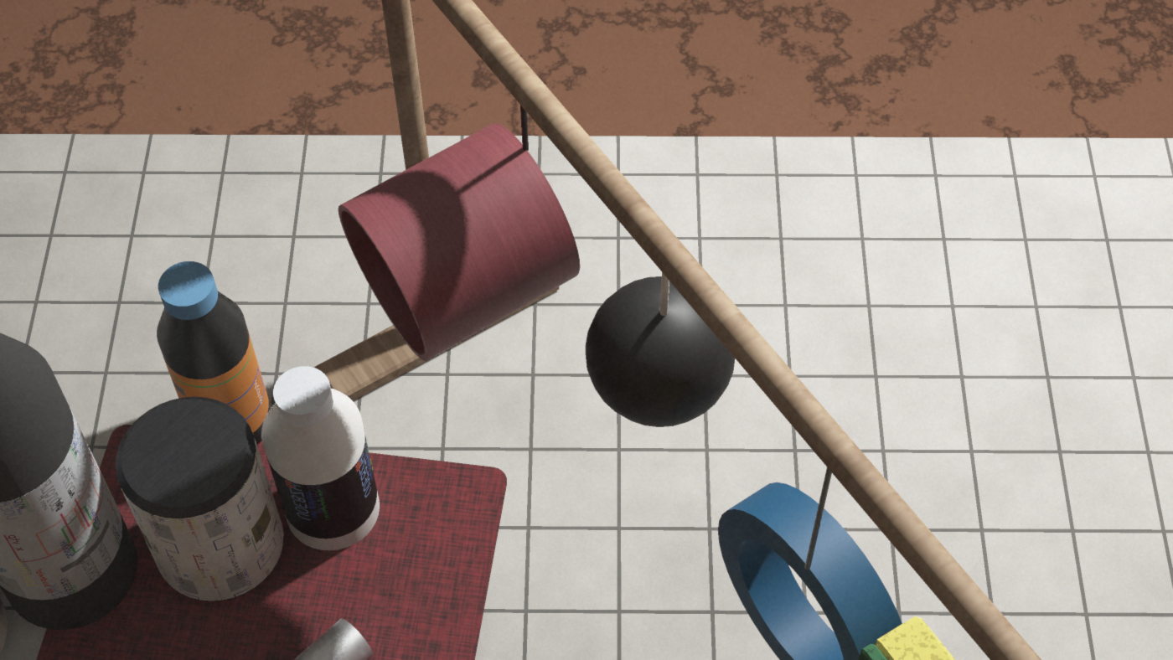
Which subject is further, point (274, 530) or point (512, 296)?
point (274, 530)

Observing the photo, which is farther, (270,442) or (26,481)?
(270,442)

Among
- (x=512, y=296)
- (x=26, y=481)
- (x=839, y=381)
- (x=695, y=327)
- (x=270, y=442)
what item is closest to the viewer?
(x=695, y=327)

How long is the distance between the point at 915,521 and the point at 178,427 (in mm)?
454

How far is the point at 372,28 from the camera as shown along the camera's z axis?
2.258 meters

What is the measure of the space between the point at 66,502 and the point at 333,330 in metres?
0.249

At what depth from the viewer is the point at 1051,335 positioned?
1106 millimetres

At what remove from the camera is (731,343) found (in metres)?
0.687

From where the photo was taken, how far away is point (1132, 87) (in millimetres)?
2196

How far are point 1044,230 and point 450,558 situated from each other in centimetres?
44.6

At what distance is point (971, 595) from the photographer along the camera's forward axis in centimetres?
62.3

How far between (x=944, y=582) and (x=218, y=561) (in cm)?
47.1

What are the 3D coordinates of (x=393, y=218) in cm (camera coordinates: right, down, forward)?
(-8.6, -5.0, 78.8)

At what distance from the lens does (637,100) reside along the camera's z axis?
2.188 m

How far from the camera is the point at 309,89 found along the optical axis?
86.63 inches

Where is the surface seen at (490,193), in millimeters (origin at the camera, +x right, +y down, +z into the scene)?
(-43, -61, 793)

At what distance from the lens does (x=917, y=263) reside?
1.137 meters
